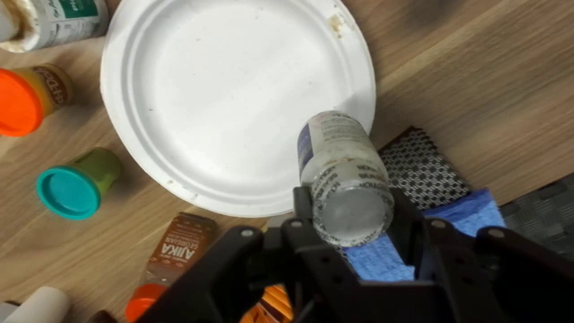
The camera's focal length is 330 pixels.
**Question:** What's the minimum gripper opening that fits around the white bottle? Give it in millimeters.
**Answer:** About 38 mm

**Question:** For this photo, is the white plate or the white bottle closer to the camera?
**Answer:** The white bottle

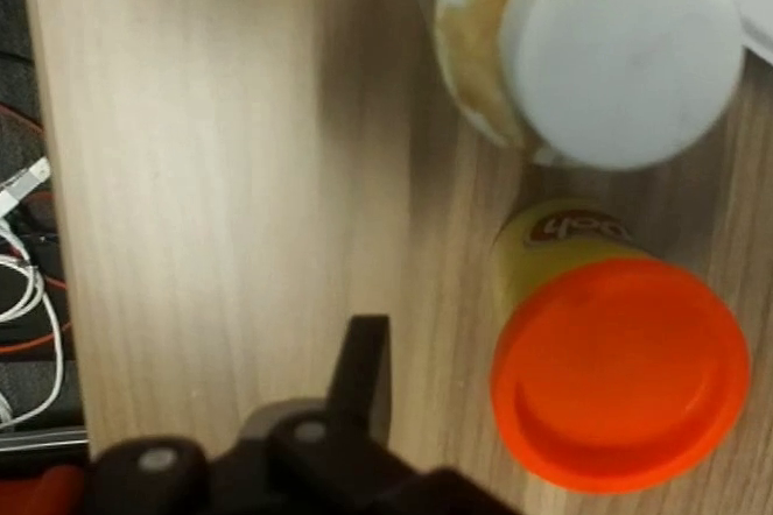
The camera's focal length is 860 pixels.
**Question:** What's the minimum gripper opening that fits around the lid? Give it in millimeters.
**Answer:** About 50 mm

